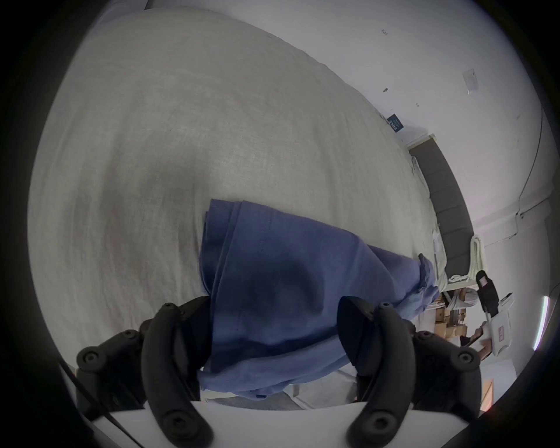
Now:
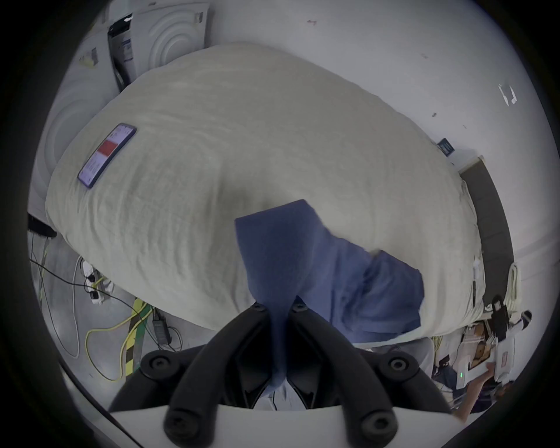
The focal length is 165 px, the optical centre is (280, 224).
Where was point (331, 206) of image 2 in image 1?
[252, 150]
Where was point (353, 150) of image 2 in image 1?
[293, 89]
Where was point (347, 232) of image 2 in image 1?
[285, 197]
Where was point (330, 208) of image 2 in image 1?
[248, 152]
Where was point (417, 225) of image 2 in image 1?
[382, 192]
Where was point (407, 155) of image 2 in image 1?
[359, 116]
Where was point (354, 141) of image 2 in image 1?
[295, 82]
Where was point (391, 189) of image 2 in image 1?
[347, 143]
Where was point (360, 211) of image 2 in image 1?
[307, 162]
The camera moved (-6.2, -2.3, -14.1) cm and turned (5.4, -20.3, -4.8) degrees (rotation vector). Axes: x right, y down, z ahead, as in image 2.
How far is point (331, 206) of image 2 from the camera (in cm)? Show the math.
Match in image 1: (252, 150)
Lens distortion: too large to triangulate
Estimated depth ~ 29.0 cm
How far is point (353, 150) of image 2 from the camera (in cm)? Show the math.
Match in image 1: (293, 89)
Lens distortion: too large to triangulate
Estimated depth ~ 36.5 cm
